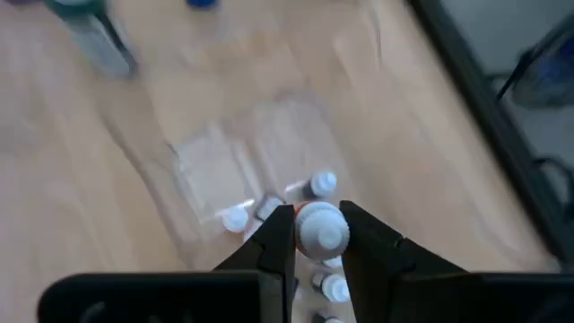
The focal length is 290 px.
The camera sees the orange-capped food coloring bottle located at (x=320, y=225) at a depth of 8.4 cm.
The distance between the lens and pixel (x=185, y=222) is 22.9 cm.
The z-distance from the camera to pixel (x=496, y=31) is 100.3 cm.
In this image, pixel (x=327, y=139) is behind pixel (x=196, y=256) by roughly 4.8 cm.
